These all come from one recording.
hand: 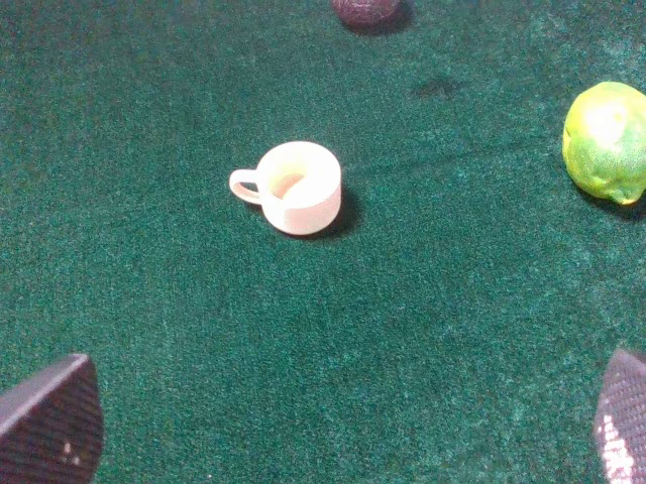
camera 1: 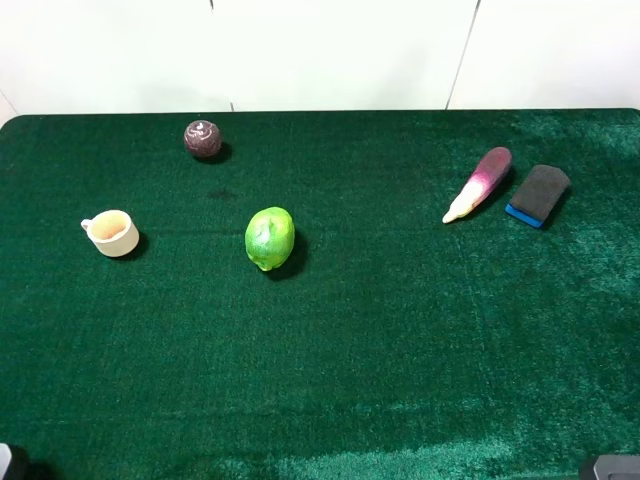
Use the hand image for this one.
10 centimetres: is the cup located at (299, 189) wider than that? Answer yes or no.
No.
